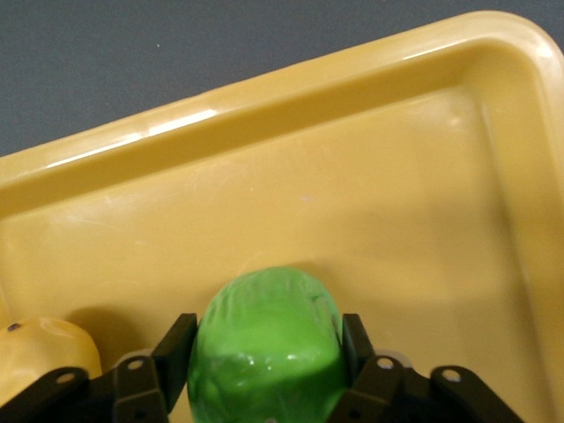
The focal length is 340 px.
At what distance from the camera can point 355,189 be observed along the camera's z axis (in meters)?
0.179

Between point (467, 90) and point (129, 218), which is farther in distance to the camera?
point (129, 218)

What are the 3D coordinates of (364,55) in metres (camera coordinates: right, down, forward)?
(0.037, -0.074, 0.158)

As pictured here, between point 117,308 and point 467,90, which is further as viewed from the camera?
point 117,308

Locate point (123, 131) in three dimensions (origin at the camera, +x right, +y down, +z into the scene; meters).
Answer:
(-0.079, -0.040, 0.166)

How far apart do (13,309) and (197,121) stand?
0.159 meters

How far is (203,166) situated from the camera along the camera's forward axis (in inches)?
7.37

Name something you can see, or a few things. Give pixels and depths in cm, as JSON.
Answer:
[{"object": "apple", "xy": [266, 345], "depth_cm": 11.4}]

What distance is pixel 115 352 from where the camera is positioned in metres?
0.199

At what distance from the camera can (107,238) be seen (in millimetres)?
195

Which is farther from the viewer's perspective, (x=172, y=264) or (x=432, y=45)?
(x=172, y=264)

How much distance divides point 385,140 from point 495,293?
99 millimetres

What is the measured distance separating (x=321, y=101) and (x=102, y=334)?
181 mm

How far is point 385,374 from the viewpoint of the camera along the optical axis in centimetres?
10.5

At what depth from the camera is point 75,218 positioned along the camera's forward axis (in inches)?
7.71

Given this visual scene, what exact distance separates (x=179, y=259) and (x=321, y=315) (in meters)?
0.096

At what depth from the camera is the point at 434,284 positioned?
0.586ft

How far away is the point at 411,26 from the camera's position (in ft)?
0.588
